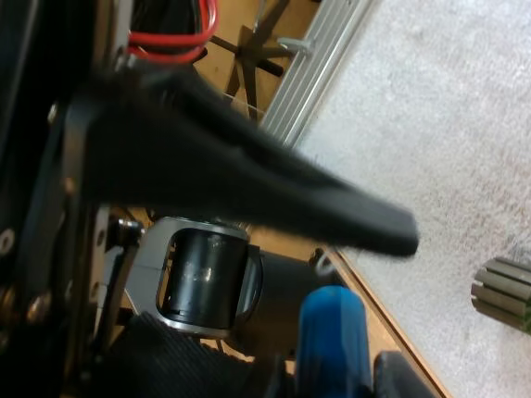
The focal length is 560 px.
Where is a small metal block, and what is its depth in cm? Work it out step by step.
Position in the image: (524, 296)
Opposite edges: (508, 324), (527, 266)
Span in pixels = sqrt((527 - 508)**2 + (324 - 266)**2) = 61 px
Physical span ~ 3.7 cm
Distance = focal length * physical span / span in pixels = 560 * 3.7 / 61 = 34.0 cm
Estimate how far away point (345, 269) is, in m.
0.53
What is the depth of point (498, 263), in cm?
35.7
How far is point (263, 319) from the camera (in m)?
0.48
